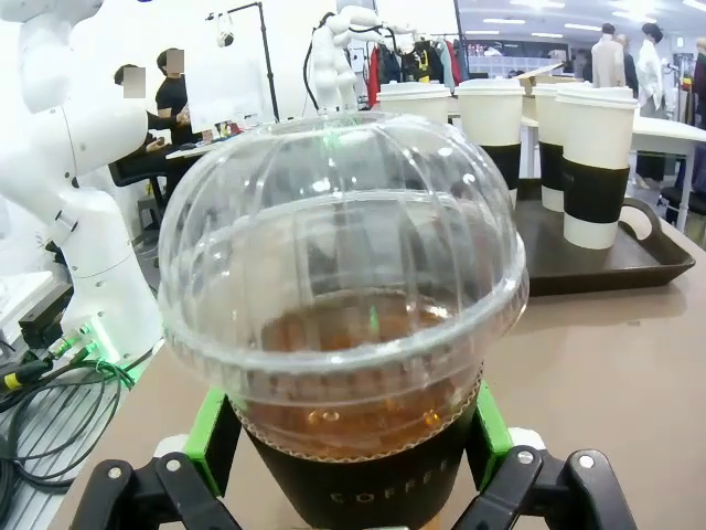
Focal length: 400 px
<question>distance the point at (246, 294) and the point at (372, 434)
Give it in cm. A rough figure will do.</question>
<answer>About 4 centimeters apart.</answer>
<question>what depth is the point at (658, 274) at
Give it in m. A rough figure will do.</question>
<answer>0.29 meters or so.</answer>
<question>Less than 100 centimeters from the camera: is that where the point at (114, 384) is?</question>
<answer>yes</answer>
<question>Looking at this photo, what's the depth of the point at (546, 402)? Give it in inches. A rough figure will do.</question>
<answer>The camera is 9 inches from the point at (546, 402).</answer>
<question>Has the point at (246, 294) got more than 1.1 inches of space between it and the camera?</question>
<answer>yes</answer>
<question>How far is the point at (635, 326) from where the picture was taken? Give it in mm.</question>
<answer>The depth is 267 millimeters.</answer>
